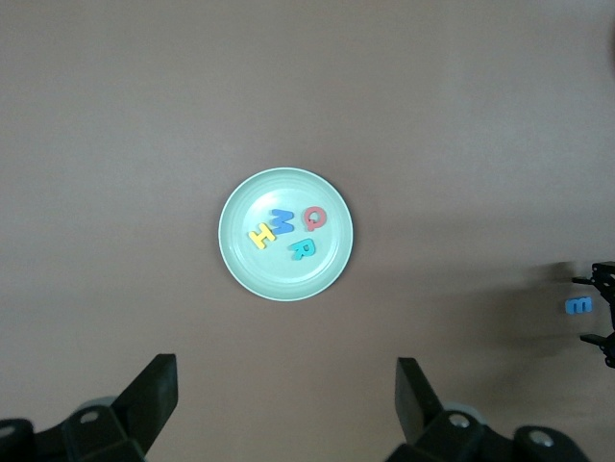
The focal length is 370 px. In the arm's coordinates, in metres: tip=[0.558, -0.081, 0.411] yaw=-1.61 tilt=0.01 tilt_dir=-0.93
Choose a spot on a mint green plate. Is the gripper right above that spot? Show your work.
Mint green plate: pixel (298, 264)
Where the gripper would land: (302, 253)
Gap right in the picture ≈ -0.007 m
Gap up in the picture ≈ -0.016 m
Picture right, in the arm's axes = (cos(yaw), sin(yaw)) = (cos(-1.61), sin(-1.61)) = (-0.039, -0.999)
Picture up, in the arm's axes = (-sin(yaw), cos(yaw)) = (0.999, -0.039)
Move = gap right * picture right + gap up * picture up = -0.007 * (-0.039, -0.999) + (-0.016) * (0.999, -0.039) = (-0.016, 0.008) m
Goal = tip + move = (0.558, -0.081) + (-0.016, 0.008) = (0.542, -0.073) m
Length of the move = sqrt((-0.016)^2 + 0.008^2) = 0.018 m
Lined up (within 0.02 m)? 0.018 < 0.02, so yes
